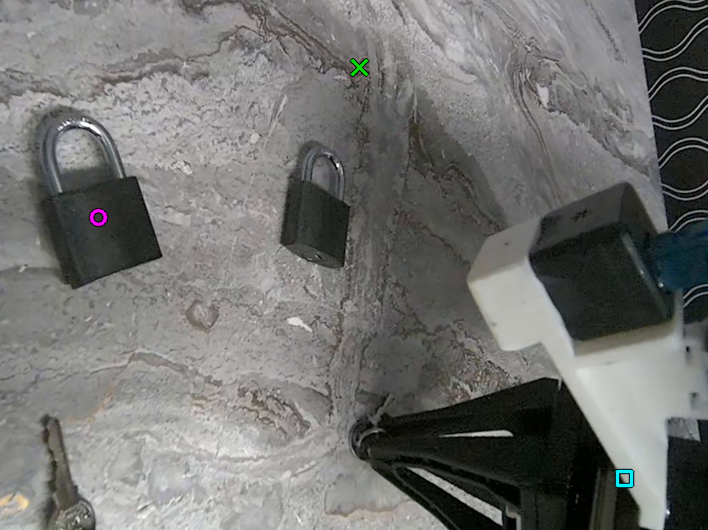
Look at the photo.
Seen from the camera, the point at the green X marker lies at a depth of 29.4 centimetres.
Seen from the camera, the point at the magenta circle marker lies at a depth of 16.0 centimetres.
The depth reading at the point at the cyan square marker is 17.5 centimetres.
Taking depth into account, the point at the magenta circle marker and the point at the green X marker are 17.8 centimetres apart.
